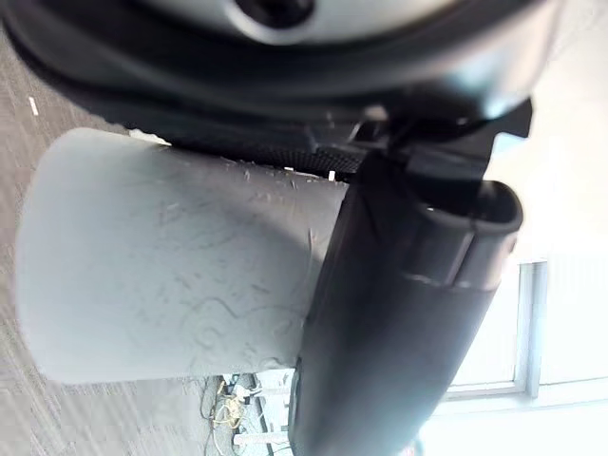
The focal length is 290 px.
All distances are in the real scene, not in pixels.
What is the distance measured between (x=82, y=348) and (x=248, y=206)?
0.058 meters

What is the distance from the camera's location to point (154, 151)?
0.082m

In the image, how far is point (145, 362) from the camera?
81 mm

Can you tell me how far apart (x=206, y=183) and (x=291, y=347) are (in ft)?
0.176

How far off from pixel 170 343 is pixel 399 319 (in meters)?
0.062

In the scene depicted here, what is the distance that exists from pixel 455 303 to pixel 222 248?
60 millimetres

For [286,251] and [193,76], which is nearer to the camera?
[193,76]

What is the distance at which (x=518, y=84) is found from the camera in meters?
0.052

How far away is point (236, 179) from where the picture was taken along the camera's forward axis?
0.276 ft

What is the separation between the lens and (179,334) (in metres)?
0.079

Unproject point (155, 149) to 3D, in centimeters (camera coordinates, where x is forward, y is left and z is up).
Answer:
(8.2, 4.6, 2.6)

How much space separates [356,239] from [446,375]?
3.9cm

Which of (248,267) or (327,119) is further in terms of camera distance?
(248,267)

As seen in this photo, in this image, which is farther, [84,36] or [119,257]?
[119,257]

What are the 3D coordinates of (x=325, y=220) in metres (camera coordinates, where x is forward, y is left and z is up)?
(0.086, -0.002, 0.006)

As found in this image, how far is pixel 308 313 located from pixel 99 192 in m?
0.064

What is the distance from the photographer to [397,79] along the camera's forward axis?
0.049 meters

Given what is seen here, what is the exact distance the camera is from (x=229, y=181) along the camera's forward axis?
8.3cm

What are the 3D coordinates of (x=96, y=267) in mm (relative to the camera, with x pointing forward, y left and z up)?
(73, 56, -7)

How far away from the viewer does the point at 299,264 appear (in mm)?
84

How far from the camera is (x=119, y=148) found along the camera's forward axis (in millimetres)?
81
